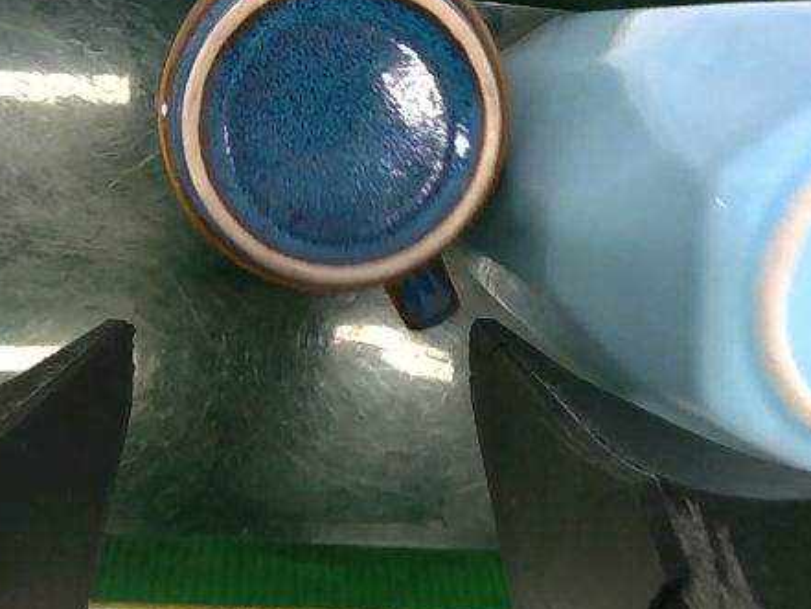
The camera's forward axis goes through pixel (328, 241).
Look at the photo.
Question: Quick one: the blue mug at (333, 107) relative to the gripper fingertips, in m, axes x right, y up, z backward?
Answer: (0.007, 0.041, 0.036)

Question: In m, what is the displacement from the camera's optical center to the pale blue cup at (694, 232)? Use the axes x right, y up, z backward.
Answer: (0.047, 0.001, -0.092)

